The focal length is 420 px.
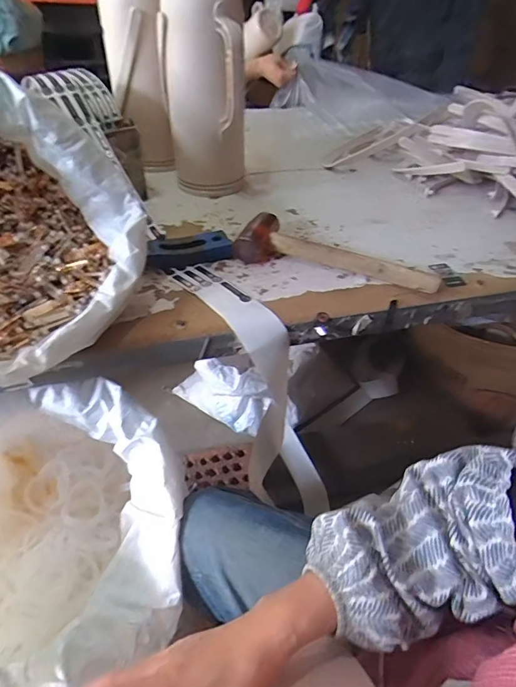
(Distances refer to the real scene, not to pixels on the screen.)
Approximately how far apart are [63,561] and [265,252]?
0.50 m

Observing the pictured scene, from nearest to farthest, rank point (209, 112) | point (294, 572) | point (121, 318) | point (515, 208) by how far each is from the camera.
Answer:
1. point (294, 572)
2. point (121, 318)
3. point (209, 112)
4. point (515, 208)

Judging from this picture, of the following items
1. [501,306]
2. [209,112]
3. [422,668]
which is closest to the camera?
[422,668]

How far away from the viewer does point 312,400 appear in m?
1.22

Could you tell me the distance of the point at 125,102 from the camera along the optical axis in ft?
2.70

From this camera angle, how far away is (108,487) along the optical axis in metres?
0.61

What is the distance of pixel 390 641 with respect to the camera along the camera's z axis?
300 millimetres

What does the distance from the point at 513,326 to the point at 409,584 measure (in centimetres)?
117.5

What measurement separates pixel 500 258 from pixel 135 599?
717 mm

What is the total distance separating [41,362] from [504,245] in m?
0.74

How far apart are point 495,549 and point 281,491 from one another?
0.67m

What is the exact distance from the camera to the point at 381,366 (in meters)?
1.35

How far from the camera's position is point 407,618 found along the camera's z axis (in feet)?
1.05

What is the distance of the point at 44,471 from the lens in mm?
579

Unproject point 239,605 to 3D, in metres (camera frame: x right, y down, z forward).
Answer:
(-0.020, 0.290, 0.460)

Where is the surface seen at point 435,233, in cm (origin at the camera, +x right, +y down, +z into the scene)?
(31.6, -19.7, 74.2)

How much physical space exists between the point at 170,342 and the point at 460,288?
0.42m

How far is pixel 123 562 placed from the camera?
1.655ft

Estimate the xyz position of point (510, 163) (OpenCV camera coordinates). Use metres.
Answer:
(0.491, -0.351, 0.812)

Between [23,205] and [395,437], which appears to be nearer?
[23,205]

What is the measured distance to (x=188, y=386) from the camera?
4.292 ft

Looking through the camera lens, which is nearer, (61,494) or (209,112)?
(61,494)

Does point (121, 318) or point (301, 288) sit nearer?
point (121, 318)
